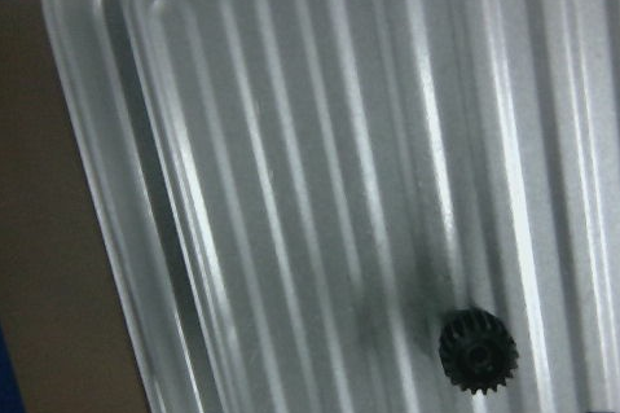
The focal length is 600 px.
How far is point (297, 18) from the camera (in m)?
0.162
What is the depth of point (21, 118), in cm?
17.3
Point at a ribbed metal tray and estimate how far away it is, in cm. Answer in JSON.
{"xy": [360, 121], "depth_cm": 16.7}
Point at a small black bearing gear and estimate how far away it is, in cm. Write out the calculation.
Position in the image: (478, 351)
Edge pixels: (464, 310), (490, 389)
Size in pixels = √((490 − 464)² + (389 − 310)²) = 83 px
Physical size ≈ 2.3 cm
Distance from the camera = focal length × physical size ÷ size in pixels = 600 × 2.3 ÷ 83 = 16.6 cm
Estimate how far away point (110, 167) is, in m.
0.167
